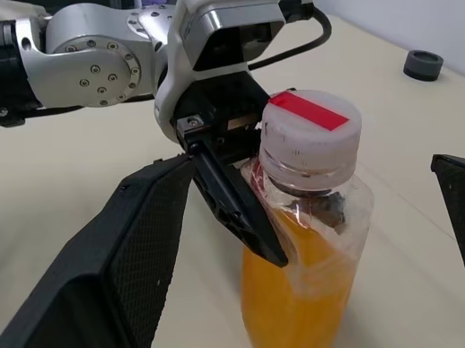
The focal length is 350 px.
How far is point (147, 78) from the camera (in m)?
0.26
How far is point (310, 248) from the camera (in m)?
0.15
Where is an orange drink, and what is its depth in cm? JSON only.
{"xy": [296, 295], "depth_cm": 16.7}
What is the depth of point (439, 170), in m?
0.10
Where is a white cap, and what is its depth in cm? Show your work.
Pixel: (310, 130)
Edge pixels: (262, 135), (358, 146)
Apparent span = √((358 − 262)² + (146 − 135)²) = 97 px
Actual span ≈ 3.9 cm
Distance = focal length × actual span ÷ apparent span = 350 × 3.9 ÷ 97 = 14.1 cm
